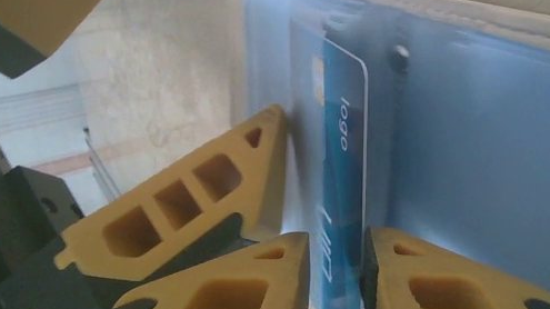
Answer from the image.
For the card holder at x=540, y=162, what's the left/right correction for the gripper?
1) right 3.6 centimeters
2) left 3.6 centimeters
1

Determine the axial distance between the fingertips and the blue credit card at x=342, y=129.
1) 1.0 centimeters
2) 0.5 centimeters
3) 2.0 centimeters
3

